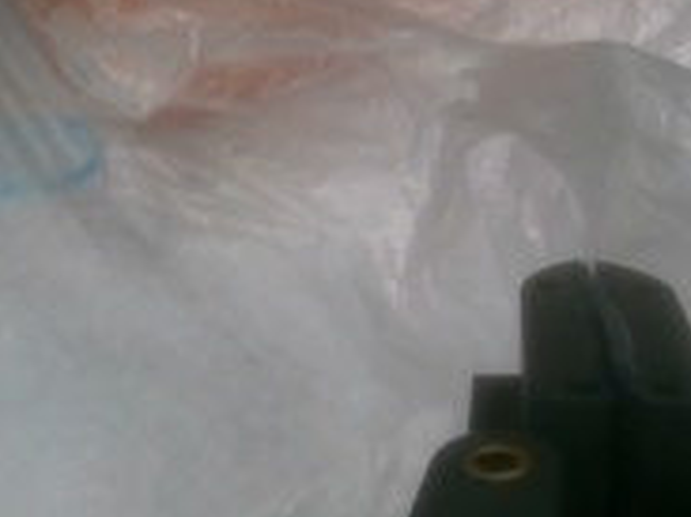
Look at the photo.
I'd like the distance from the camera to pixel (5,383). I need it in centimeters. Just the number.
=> 23.2
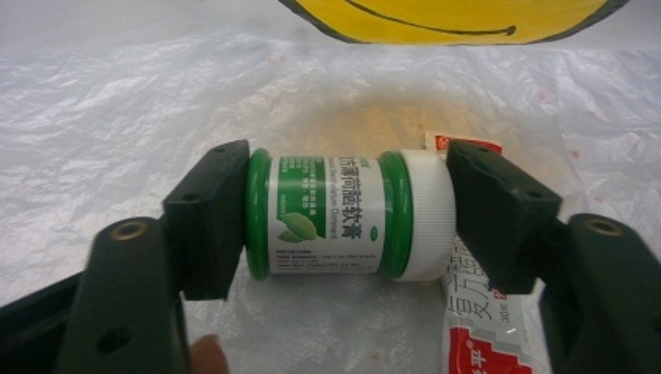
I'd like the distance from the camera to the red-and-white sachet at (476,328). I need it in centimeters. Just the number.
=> 9.6
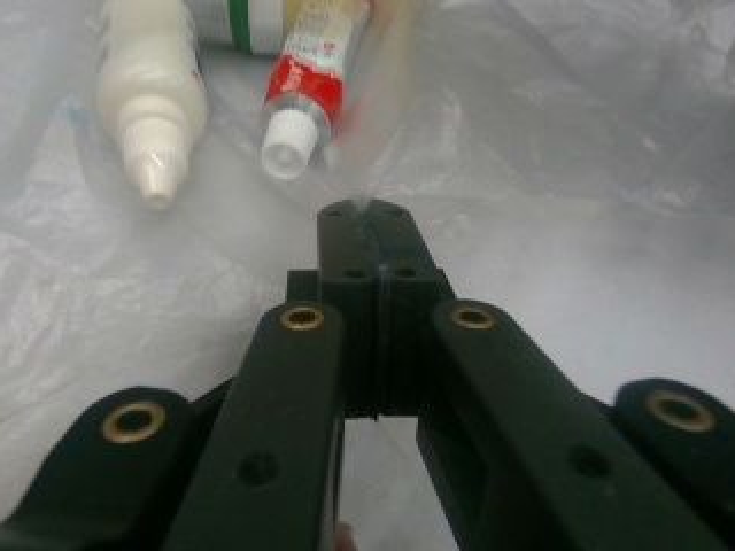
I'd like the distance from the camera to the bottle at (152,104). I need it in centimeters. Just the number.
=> 13.2
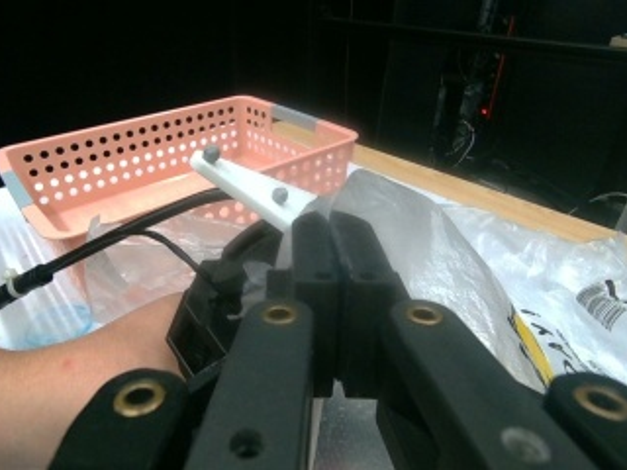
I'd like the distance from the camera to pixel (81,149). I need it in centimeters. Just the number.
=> 43.7
